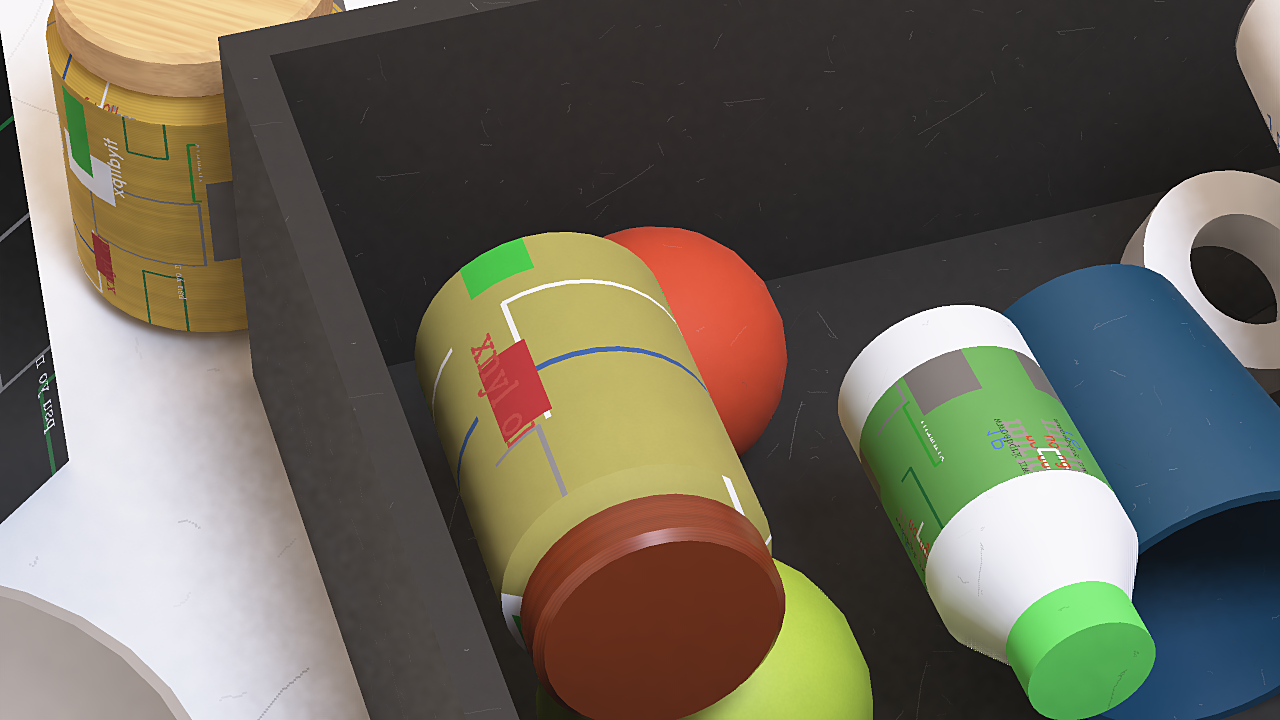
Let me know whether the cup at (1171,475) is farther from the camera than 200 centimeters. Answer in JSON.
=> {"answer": false}
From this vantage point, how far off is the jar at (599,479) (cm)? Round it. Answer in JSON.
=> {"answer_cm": 77}
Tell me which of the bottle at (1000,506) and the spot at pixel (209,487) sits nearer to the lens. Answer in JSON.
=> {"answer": "bottle at (1000,506)"}
